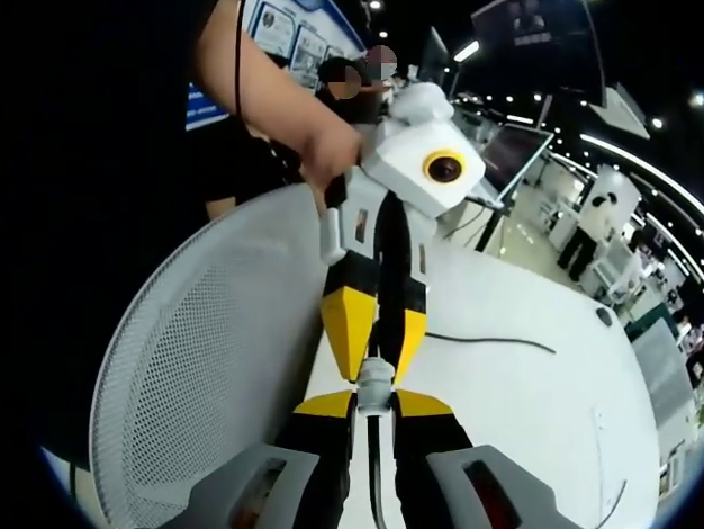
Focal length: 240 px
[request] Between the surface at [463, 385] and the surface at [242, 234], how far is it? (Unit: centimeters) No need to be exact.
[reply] 35 cm
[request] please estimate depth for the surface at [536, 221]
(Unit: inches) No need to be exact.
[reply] 136 in
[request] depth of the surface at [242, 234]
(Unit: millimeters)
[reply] 243 mm
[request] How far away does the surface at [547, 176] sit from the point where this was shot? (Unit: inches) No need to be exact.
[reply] 144 in
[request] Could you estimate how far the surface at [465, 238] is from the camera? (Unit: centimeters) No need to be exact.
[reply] 194 cm
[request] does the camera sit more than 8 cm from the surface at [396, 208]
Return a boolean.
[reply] True
